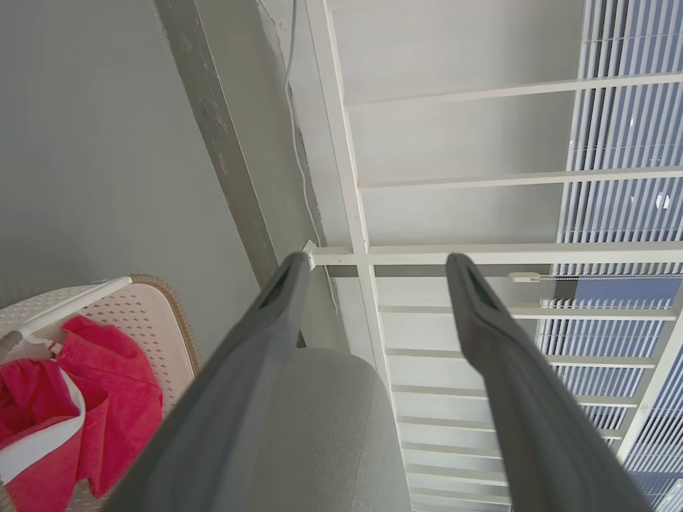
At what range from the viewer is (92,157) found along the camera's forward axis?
491mm

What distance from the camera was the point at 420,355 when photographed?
1121 mm

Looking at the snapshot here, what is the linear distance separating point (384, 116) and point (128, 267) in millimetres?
728

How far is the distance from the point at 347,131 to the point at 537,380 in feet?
2.496

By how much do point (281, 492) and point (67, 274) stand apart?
43.8cm

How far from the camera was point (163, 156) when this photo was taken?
2.001ft

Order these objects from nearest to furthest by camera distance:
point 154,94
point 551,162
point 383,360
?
point 154,94 → point 551,162 → point 383,360

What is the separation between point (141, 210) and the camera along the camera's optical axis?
1.869ft

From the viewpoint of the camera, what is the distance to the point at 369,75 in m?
0.911

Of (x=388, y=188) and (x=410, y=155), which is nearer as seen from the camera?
(x=388, y=188)

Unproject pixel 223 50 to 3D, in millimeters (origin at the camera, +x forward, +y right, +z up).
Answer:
(650, -220, 386)

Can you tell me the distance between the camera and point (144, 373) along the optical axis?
1.530 feet

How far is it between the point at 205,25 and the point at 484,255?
76.1 centimetres

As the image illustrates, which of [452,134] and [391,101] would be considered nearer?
[391,101]

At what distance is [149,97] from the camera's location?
0.579 meters

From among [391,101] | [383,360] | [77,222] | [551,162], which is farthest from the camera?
[383,360]

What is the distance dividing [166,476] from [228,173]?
739 mm

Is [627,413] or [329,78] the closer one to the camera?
[329,78]

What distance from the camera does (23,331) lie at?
286 millimetres

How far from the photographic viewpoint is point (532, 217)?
1024 mm

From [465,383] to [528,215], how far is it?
63.4 centimetres

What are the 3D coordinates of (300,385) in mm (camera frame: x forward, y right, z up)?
(710, -80, -259)

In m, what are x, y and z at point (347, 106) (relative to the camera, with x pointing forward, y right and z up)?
(0.739, 0.014, 0.323)
